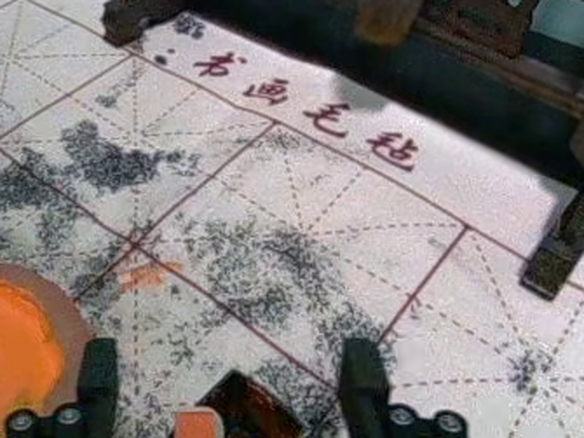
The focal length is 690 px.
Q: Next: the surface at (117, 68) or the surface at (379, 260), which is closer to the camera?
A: surface at (379, 260)
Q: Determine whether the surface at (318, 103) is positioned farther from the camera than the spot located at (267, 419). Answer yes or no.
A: Yes.
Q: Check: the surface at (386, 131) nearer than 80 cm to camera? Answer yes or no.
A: Yes.
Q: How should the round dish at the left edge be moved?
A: Keep it level and move it slowly so that nothing in it spills.
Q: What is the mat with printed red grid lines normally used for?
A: Practising brush calligraphy or painting
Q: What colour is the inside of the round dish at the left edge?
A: Bright orange
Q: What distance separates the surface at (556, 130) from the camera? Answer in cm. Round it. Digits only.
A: 35
